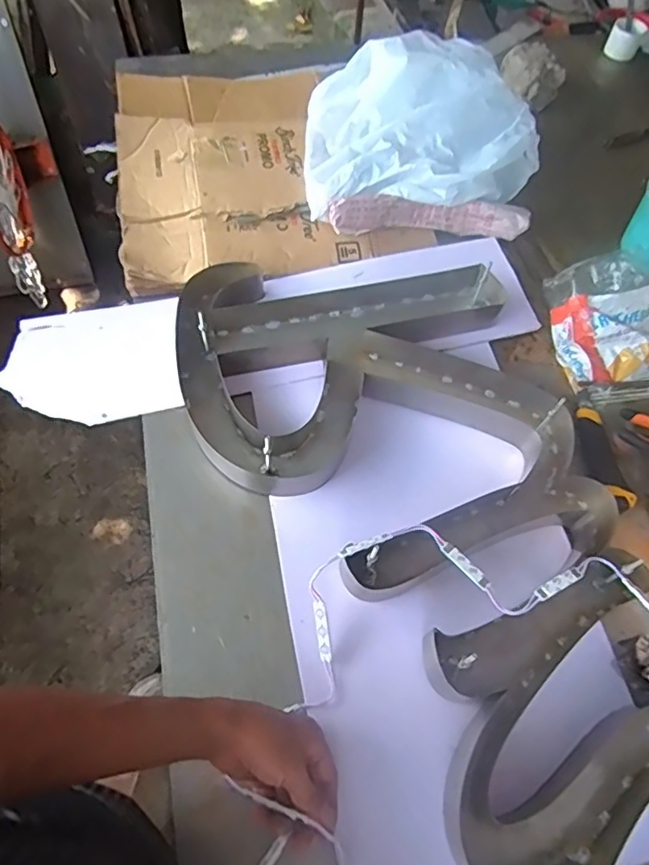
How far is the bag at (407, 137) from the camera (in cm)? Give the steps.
Endpoints: (304, 140), (539, 140)
Real size ≈ 34.9 cm
Size in the image = 539 - 304 = 235 px
Focal length ≈ 580 px
Depth = focal length · real size / size in the image = 580 · 34.9 / 235 = 86.1 cm
